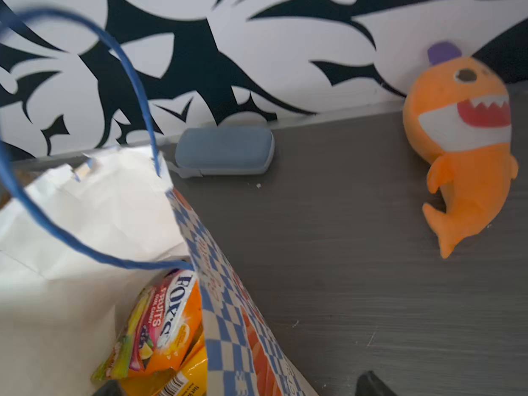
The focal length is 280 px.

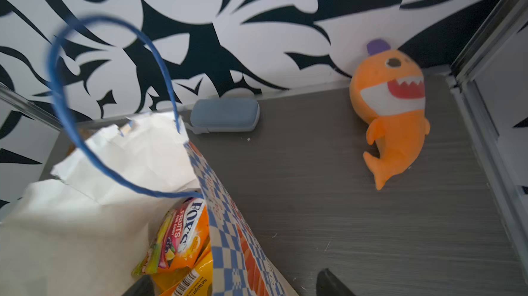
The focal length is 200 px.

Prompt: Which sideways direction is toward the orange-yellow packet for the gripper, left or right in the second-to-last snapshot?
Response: Left.

